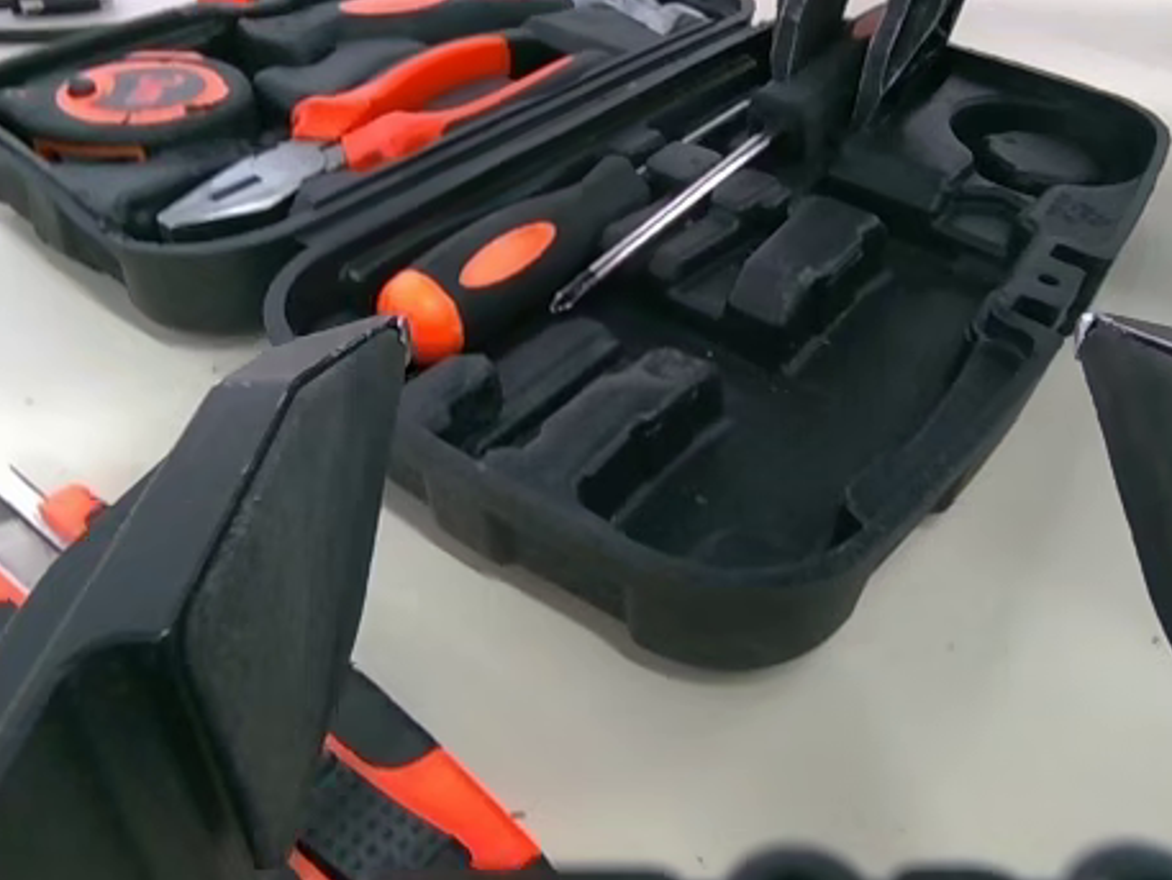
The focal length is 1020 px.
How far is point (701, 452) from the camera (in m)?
0.207
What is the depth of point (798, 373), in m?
0.231
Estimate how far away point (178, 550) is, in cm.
6.2
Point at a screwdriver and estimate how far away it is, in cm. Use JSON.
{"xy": [496, 270], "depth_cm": 23.2}
